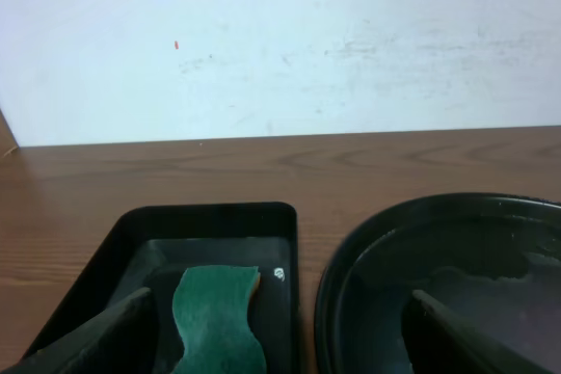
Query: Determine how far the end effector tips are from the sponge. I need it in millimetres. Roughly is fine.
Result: 198 millimetres in a straight line.
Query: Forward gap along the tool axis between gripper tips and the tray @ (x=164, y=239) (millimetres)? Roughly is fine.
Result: Something like 248 millimetres.
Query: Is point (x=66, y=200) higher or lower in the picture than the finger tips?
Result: In the picture, point (x=66, y=200) appears higher than the finger tips.
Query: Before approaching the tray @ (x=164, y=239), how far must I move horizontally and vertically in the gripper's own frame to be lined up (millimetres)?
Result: It's 133 millimetres left and 150 millimetres down in the gripper's frame.
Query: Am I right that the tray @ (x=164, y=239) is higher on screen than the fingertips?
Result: Yes.
